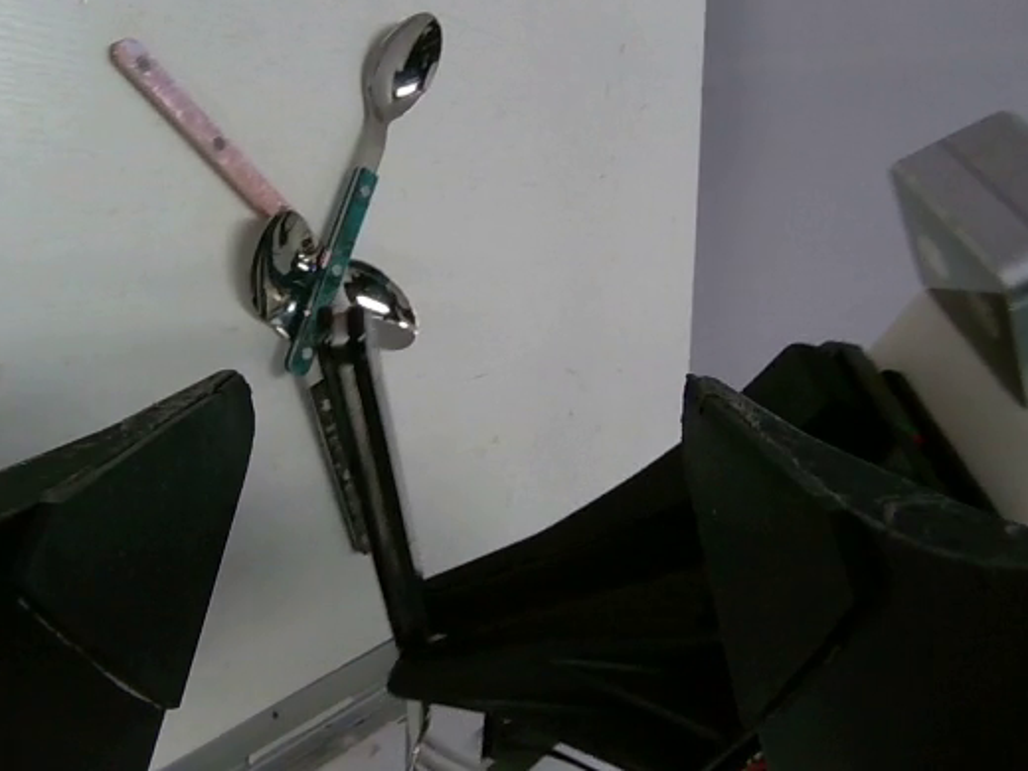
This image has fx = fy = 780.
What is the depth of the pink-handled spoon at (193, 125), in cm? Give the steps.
Physical span ≈ 10.0 cm
Edge pixels: (116, 42), (273, 212)
Apparent span = √((273 − 116)² + (212 − 42)²) = 231 px
Distance from the camera = focal length × physical span ÷ apparent span = 780 × 10.0 ÷ 231 = 33.8 cm
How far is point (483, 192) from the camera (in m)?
0.517
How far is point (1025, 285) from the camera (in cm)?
12.3
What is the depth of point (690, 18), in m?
0.737
